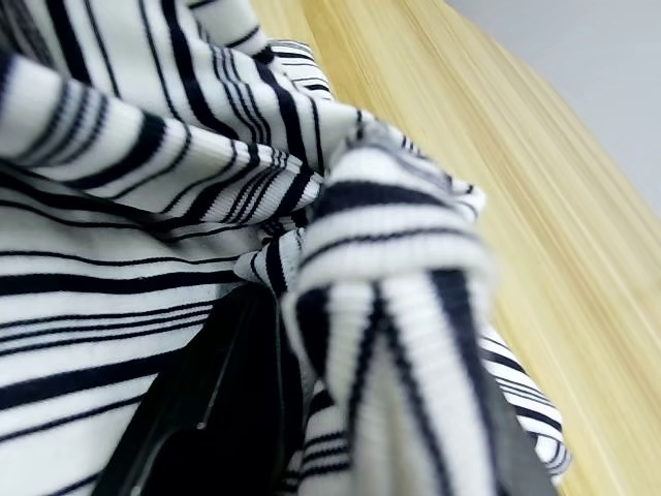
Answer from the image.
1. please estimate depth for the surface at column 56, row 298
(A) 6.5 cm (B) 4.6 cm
(A)
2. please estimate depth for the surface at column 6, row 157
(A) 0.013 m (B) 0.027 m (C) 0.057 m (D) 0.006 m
(C)
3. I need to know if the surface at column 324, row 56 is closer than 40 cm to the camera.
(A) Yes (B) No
(A)
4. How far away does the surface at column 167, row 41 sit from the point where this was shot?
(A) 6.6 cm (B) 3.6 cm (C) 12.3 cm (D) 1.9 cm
(A)
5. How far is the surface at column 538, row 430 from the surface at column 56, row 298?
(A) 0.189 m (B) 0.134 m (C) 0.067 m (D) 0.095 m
(B)
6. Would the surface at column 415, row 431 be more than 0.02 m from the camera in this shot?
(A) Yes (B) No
(A)
